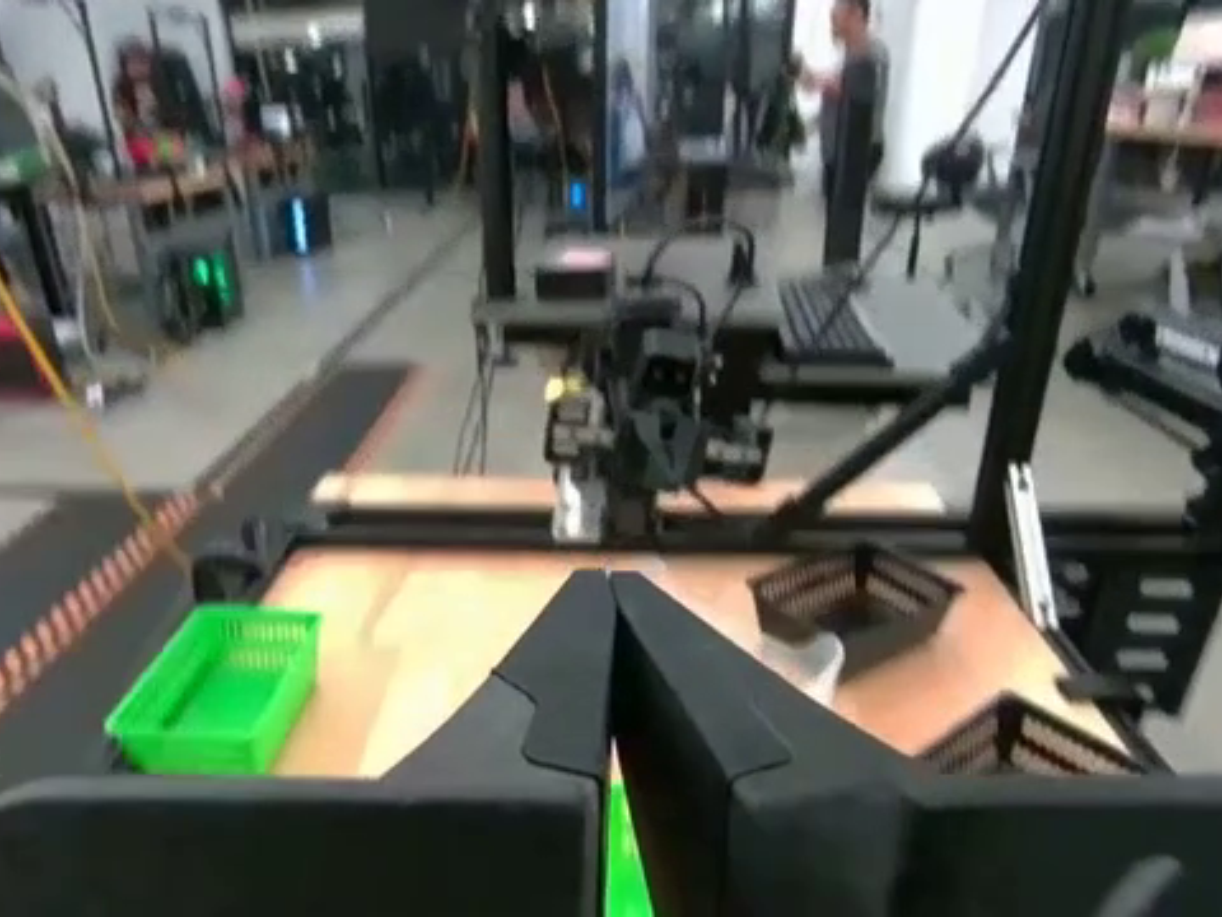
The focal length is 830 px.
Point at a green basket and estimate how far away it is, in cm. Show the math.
Position in the image: (182, 737)
Endpoints: (135, 683), (307, 700)
Apparent span = sqrt((307 - 135)^2 + (700 - 683)^2) = 173 px
Physical span ≈ 12.4 cm
Depth = focal length * physical span / apparent span = 830 * 12.4 / 173 = 59.5 cm
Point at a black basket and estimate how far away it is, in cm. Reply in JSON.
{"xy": [861, 594], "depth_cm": 76.8}
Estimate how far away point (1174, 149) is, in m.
3.689
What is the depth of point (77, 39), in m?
3.812
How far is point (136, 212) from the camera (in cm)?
365.7
